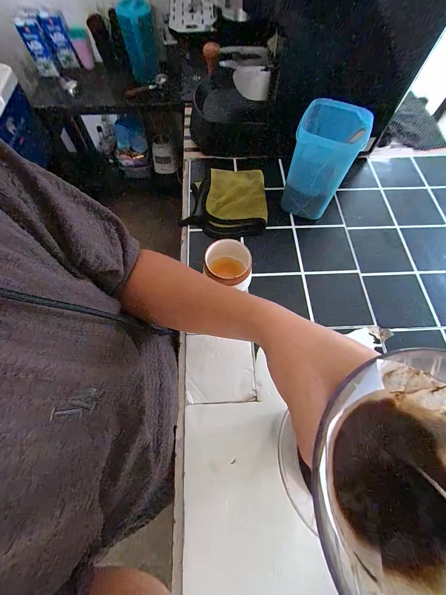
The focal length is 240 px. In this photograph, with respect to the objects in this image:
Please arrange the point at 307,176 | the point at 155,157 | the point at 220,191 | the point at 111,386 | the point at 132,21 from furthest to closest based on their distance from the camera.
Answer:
the point at 155,157 > the point at 132,21 > the point at 220,191 > the point at 307,176 > the point at 111,386

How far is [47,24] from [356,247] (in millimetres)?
1769

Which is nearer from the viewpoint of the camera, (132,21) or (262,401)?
(262,401)

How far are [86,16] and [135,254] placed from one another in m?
1.650

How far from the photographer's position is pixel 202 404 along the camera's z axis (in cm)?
33.3

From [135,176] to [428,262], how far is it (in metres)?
1.751

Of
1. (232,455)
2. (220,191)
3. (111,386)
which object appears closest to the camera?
(111,386)

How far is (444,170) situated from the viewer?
0.554 metres

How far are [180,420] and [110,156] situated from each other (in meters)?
1.786

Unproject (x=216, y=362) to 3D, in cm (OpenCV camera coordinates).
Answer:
(-1.0, 9.5, 35.5)

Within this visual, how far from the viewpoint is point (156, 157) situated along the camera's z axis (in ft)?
5.106

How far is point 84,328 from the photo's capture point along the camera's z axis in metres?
0.211

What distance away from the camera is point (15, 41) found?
116.1 cm

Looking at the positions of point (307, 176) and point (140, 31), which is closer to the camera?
point (307, 176)

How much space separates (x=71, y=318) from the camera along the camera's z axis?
199mm

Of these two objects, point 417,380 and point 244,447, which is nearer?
point 417,380

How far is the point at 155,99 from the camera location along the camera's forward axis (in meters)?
1.266

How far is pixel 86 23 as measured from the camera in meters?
1.153

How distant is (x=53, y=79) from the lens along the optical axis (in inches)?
48.73

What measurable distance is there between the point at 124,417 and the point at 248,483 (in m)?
0.184

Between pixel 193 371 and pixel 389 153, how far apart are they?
648mm

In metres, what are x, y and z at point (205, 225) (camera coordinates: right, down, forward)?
(-0.034, -0.135, 0.448)

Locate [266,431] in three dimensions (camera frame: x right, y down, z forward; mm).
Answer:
(58, 178, 319)
